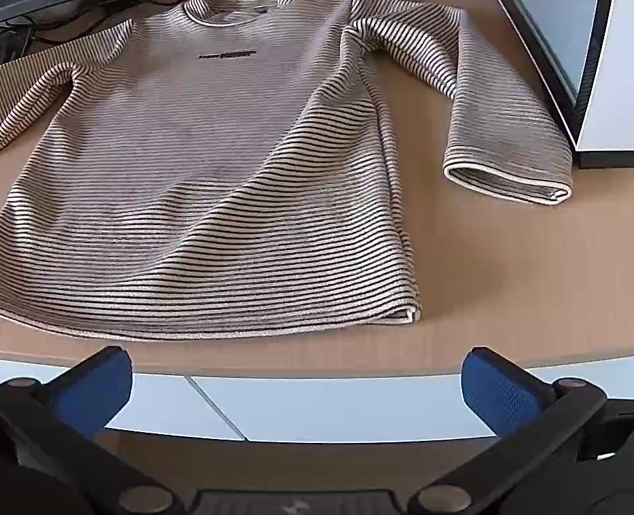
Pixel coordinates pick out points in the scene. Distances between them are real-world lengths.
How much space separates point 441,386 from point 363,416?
0.060 m

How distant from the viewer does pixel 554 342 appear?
0.860 ft

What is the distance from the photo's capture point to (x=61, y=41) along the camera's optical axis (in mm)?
539

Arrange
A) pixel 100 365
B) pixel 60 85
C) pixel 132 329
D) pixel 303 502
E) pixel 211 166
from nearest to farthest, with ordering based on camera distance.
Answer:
pixel 303 502 → pixel 100 365 → pixel 132 329 → pixel 211 166 → pixel 60 85

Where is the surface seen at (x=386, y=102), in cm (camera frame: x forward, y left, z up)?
(37.3, -5.3, 11.7)

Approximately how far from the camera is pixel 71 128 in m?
0.413

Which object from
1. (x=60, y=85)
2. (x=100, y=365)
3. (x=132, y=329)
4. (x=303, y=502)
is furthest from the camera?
(x=60, y=85)

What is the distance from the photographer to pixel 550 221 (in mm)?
306

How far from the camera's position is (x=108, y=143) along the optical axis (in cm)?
39.7

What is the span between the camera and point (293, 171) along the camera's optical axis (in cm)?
33.6

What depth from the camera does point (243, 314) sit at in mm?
287

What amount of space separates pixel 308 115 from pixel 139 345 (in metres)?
0.189

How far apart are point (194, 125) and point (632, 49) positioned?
0.327m

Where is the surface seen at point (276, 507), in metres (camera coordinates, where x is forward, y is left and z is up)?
(0.057, 0.005, -0.030)

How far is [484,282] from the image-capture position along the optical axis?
0.947ft

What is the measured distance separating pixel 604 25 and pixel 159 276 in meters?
0.305

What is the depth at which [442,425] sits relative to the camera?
31.4 cm

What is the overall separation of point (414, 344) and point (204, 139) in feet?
0.742

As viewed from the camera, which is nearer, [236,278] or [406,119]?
[236,278]

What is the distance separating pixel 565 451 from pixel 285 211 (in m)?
0.270

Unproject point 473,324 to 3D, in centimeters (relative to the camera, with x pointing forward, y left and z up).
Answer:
(27.4, -8.7, -3.8)

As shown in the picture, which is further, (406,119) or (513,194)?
(406,119)

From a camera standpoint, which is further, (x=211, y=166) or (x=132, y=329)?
(x=211, y=166)
